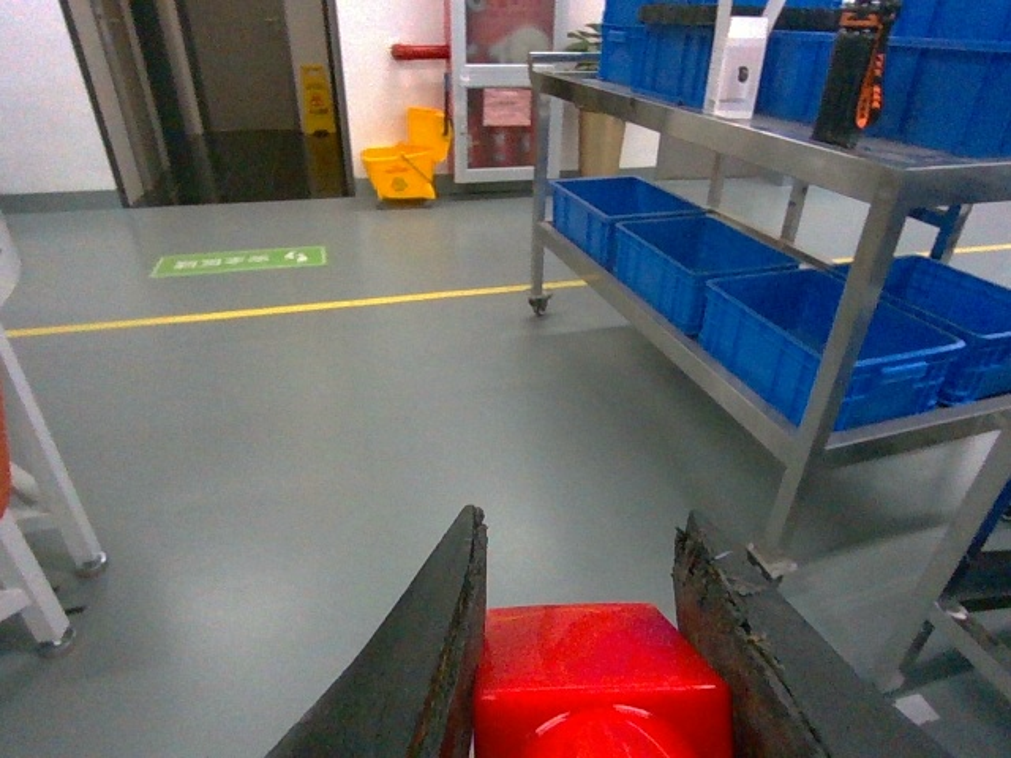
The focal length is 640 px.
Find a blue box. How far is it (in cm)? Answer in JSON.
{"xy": [672, 285], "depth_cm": 159.6}
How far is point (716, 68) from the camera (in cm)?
139.2
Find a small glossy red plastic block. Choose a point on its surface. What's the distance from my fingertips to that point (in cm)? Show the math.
Where the fingertips would meet: pixel (569, 537), depth ≈ 10.1 cm
Small glossy red plastic block: pixel (559, 664), depth ≈ 8.3 cm
Forward = object depth - fingertip depth = 8.3 - 10.1 = -1.8 cm
Right of the fingertips ≈ -0.3 cm
Down from the fingertips ≈ 1.3 cm
Straight-line distance = sqrt(forward^2 + right^2 + down^2) = sqrt((-1.8)^2 + (-0.3)^2 + 1.3^2) = 2.2 cm
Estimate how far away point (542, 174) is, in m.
2.29
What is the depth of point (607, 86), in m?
1.88
